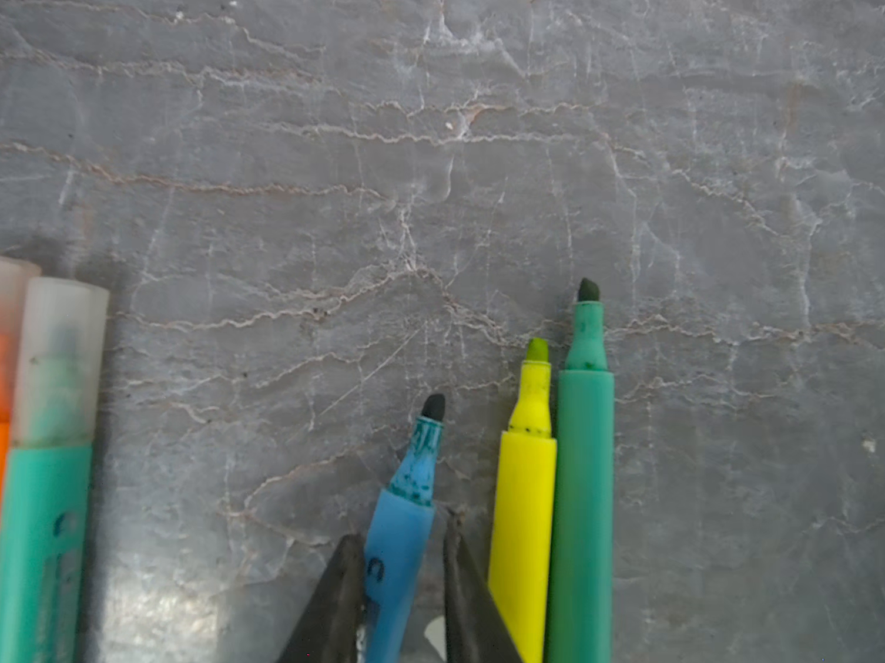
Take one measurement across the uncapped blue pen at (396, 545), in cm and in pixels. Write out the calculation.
True size: about 1.4 cm
Endpoints: (366, 538), (423, 552)
Size in the image = sqrt((423 - 366)^2 + (552 - 538)^2) = 59 px
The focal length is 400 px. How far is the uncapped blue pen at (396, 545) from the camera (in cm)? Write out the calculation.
Depth = focal length * true size / size in the image = 400 * 1.4 / 59 = 9.5 cm
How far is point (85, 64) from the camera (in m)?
0.109
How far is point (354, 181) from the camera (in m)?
0.118
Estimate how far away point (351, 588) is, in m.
0.078
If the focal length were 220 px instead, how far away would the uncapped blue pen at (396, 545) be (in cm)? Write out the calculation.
Depth = focal length * true size / size in the image = 220 * 1.4 / 59 = 5.2 cm
